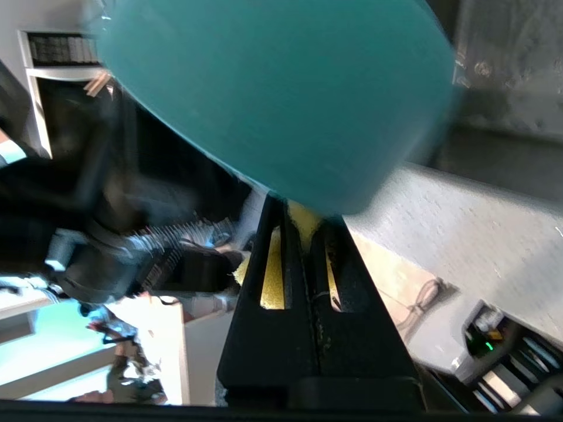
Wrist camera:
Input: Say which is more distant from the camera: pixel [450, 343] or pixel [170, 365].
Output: Pixel [170, 365].
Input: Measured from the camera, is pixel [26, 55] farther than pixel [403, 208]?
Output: Yes.
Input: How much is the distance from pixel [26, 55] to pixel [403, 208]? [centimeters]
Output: 120.4 centimetres.
